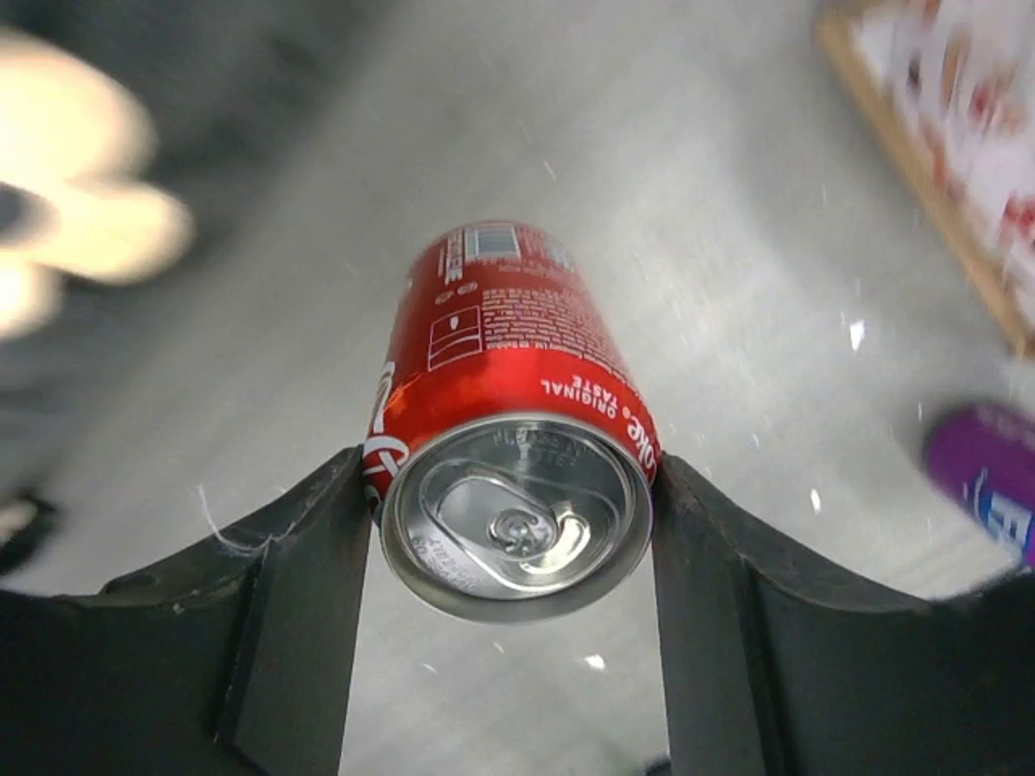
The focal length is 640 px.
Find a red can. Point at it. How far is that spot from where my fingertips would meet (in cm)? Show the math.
Where the fingertips would meet: pixel (507, 463), depth ≈ 14.9 cm
Red can: pixel (511, 453), depth ≈ 12.0 cm
Ahead = object depth − fingertip depth = 12.0 − 14.9 = -2.9 cm
Right of the fingertips ≈ 0.1 cm
Down from the fingertips ≈ -0.5 cm
Total distance = √(ahead² + right² + down²) = √((-2.9)² + 0.1² + (-0.5)²) = 2.9 cm
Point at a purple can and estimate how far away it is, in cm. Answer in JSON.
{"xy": [979, 453], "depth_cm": 33.1}
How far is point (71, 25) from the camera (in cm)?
16.9
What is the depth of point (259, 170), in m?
0.361
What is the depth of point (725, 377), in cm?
37.6
